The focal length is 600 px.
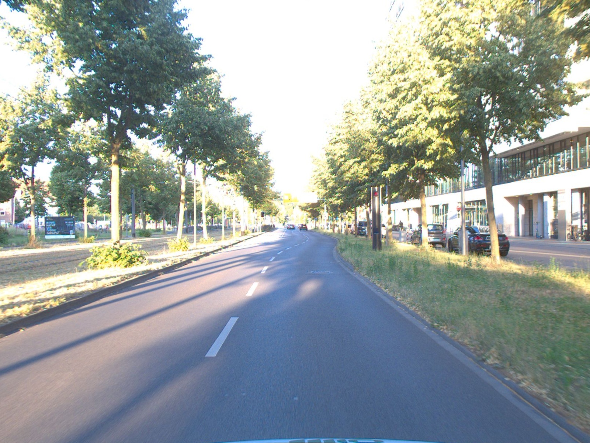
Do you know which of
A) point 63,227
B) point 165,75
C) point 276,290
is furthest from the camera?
point 63,227

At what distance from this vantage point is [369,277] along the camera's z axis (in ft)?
56.7

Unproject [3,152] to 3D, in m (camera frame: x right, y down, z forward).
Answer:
(-17.40, -3.93, 35.81)

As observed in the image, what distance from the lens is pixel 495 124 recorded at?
18687 millimetres

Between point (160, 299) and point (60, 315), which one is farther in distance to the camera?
point (160, 299)

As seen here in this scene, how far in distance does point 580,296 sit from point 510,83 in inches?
310

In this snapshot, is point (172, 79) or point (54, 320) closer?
point (54, 320)

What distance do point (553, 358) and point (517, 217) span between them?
51709 mm

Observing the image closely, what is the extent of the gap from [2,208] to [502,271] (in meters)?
55.2

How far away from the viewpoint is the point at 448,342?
26.2ft

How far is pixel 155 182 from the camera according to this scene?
222 feet

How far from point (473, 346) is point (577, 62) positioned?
170 inches

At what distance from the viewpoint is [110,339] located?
833 cm

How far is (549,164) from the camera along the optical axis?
45.0 m

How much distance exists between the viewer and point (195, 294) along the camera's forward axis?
1373 centimetres

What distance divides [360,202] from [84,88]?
35372 mm

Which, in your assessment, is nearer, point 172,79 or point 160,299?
point 160,299

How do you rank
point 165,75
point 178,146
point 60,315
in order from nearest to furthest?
point 60,315 → point 165,75 → point 178,146

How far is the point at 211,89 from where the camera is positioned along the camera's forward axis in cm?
2956

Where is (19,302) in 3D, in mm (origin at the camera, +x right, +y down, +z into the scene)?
(-4855, 1367, 10578)

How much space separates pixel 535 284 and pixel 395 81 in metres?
8.35

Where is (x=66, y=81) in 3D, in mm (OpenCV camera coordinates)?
(-6353, -3710, 16668)

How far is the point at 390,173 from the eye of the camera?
26.7 metres
